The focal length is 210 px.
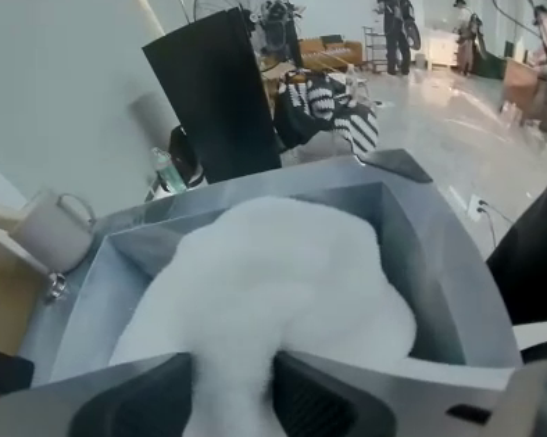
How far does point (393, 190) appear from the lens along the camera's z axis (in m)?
0.199

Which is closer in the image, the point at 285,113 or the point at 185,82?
the point at 185,82

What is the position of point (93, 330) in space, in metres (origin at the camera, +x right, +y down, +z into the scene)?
(-0.203, 0.127, 0.162)

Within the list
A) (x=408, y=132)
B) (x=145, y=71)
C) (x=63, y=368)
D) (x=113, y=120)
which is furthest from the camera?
(x=408, y=132)

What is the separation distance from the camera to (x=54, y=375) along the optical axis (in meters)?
0.099

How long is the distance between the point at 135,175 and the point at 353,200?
92.8 cm

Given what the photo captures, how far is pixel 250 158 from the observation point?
3.545 ft

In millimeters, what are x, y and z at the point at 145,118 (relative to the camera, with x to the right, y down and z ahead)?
(-653, -560, 945)

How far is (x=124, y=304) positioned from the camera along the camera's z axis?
219 mm

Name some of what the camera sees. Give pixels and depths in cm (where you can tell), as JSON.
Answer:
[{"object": "sink", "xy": [446, 255]}, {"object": "white towel", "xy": [268, 258]}, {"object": "black panel", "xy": [222, 100], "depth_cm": 85.0}]

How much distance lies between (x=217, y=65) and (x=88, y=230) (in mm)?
831

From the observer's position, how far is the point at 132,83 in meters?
0.861

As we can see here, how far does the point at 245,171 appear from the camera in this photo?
1135mm

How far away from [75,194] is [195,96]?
63.1 cm

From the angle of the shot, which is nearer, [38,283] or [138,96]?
[38,283]

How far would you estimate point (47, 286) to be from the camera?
17.2 cm

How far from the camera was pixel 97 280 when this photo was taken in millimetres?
191

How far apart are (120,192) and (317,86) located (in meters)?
1.095
